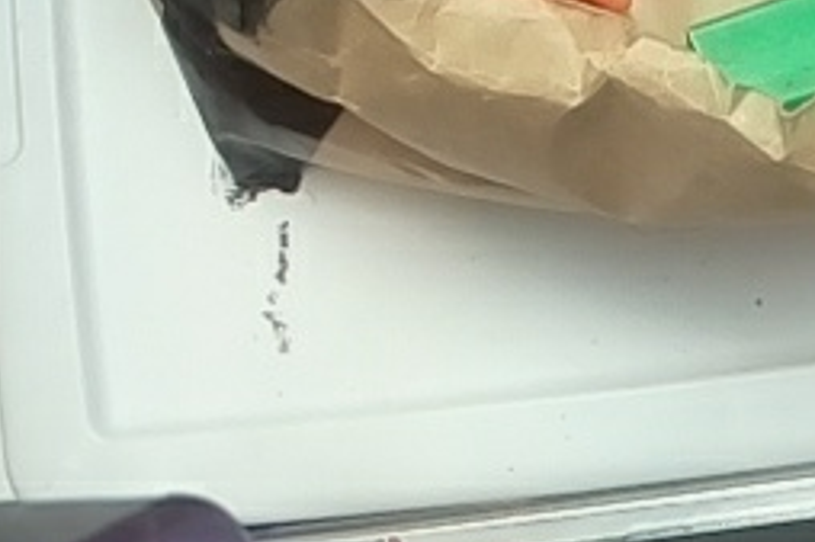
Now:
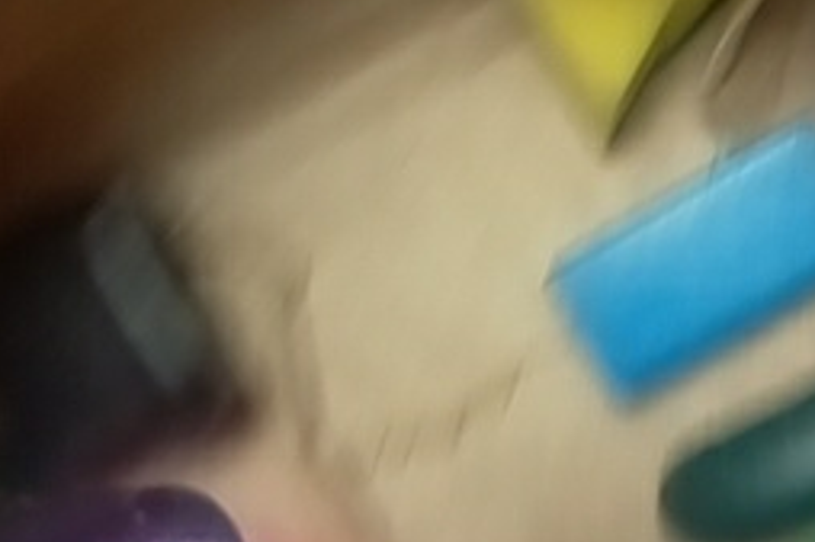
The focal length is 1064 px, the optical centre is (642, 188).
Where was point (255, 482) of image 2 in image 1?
out of view
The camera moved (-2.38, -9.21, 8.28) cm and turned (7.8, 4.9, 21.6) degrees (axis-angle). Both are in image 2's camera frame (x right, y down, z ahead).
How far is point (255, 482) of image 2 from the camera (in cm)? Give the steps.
In image 1: out of view, so can't triangulate
Depth ≈ 18.8 cm
